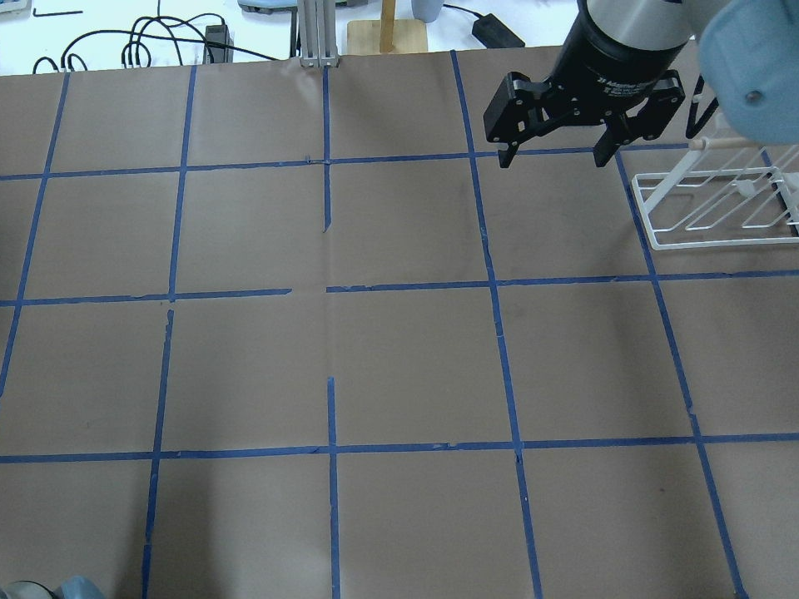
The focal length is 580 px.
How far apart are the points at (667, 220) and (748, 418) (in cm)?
31.0
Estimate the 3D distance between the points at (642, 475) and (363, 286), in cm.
44.8
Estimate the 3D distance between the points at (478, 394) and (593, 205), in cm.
36.9
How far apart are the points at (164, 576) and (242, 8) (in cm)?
110.0
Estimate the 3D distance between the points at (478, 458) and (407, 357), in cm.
16.6
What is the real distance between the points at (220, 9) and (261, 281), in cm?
70.9
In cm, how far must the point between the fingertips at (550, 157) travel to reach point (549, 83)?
10.5
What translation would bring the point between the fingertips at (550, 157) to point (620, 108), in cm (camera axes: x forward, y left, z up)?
-12.3, -0.3, 0.7
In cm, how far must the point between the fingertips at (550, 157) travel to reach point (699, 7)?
27.9
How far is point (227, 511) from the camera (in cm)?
76.0
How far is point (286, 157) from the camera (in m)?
0.989
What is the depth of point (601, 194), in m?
0.928
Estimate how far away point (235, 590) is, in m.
0.720
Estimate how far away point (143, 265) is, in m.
0.917
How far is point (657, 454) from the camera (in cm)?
76.4
